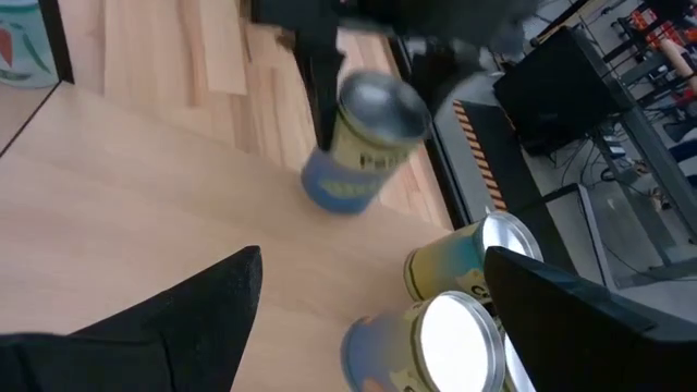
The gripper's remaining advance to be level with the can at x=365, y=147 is 15 cm.
